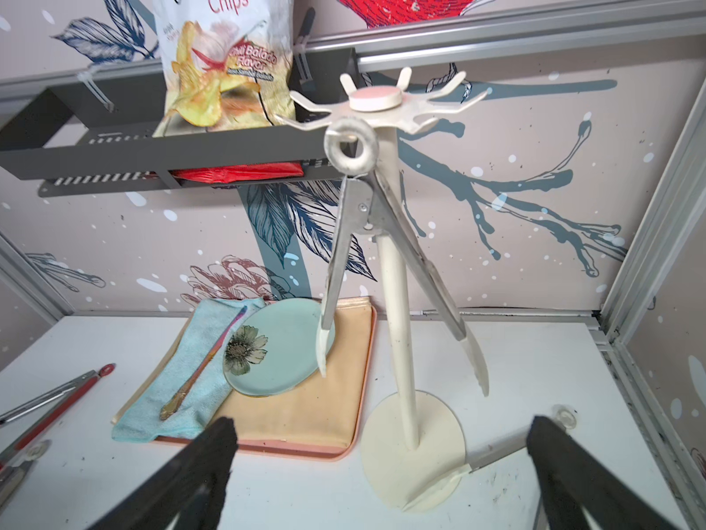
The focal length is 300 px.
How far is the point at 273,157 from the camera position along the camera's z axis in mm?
292

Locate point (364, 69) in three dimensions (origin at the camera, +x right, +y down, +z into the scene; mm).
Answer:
(14, -205, 332)

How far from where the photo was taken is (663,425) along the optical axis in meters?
0.39

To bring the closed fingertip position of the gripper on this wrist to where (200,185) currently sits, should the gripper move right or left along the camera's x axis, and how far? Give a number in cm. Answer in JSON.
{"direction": "left", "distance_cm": 17.3}

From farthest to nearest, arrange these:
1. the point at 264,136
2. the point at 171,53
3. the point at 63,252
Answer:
the point at 63,252 → the point at 171,53 → the point at 264,136

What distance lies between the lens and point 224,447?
9.6 centimetres

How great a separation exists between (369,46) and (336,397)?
17.11 inches

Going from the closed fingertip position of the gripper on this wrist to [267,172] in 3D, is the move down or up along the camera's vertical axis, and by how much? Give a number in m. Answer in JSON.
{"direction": "up", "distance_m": 0.139}

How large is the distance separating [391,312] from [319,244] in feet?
1.20

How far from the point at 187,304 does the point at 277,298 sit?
22.6 centimetres

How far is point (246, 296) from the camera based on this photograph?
678 millimetres

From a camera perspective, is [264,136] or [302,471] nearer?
[264,136]

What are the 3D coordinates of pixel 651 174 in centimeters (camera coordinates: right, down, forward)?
(43.3, -12.3, 39.1)

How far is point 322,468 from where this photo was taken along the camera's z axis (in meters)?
0.40

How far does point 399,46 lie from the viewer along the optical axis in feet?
1.02

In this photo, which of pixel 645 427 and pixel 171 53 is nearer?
pixel 171 53

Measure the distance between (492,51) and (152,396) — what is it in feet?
2.19

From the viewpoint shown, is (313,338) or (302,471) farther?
(313,338)

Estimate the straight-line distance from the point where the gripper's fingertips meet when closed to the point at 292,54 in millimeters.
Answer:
323

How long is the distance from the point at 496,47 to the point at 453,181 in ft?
0.62

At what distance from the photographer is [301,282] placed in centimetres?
63.4

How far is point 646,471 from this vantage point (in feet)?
1.06

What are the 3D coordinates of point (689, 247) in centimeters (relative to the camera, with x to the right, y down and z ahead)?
(45.2, -2.2, 35.7)

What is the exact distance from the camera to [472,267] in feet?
1.80

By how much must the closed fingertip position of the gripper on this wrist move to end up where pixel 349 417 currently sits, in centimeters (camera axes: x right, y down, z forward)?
(-1.2, 15.5, 33.7)

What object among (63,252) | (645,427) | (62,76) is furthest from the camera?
(63,252)

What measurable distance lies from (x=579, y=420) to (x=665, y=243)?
0.26 meters
